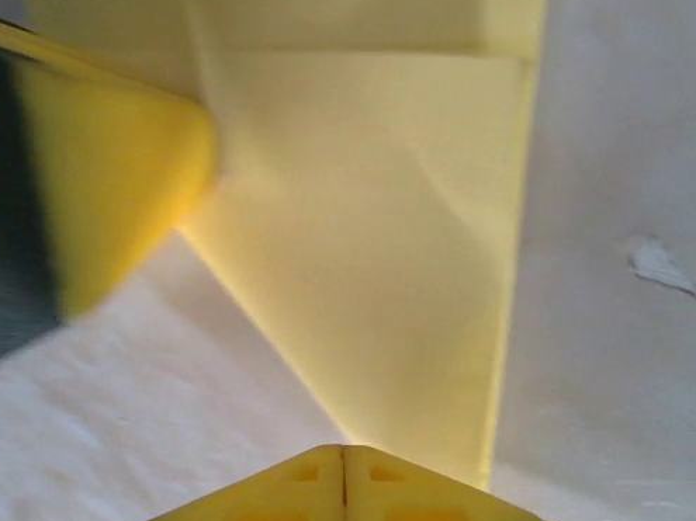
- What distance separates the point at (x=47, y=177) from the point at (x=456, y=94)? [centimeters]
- 5.8 cm
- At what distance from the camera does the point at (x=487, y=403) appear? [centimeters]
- 9.7 cm
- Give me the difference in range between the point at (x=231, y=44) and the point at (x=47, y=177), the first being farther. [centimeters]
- 2.7 cm
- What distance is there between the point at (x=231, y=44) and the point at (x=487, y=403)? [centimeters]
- 7.7 cm
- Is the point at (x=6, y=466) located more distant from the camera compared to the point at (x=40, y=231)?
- yep
